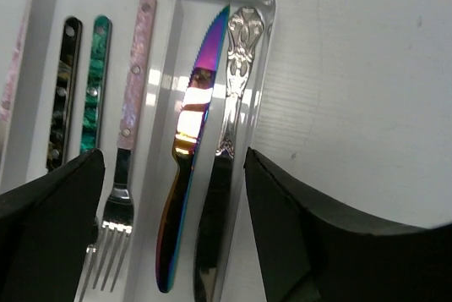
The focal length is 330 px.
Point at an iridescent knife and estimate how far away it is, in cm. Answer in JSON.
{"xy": [192, 118], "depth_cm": 24.3}
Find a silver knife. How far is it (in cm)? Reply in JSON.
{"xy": [244, 25], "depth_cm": 24.1}
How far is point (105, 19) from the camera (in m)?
0.245
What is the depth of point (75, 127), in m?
0.252
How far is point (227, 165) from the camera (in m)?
0.242
